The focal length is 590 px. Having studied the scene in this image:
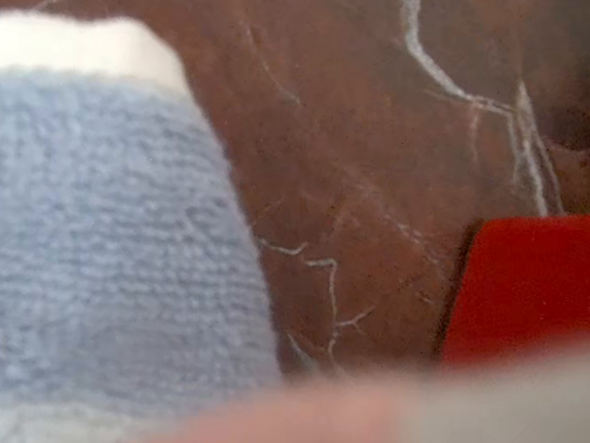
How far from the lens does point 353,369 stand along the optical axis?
12.8 centimetres

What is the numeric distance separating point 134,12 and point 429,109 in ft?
0.21

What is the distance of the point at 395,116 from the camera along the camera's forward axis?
13.4cm

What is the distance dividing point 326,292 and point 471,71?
55 millimetres

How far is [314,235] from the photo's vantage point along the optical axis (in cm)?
12.6

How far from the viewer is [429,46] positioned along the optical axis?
0.14 m

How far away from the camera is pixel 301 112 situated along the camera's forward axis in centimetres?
12.6

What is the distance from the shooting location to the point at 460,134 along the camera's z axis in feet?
0.46

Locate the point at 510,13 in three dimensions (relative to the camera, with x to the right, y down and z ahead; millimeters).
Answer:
(44, -41, 145)

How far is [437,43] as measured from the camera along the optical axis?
0.453 feet

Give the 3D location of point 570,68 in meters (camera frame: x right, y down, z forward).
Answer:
(0.058, -0.031, 0.150)

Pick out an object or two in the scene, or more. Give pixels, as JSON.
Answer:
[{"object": "cloth", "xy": [5, 254]}]

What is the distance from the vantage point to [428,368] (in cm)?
13.4

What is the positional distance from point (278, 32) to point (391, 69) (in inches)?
1.00
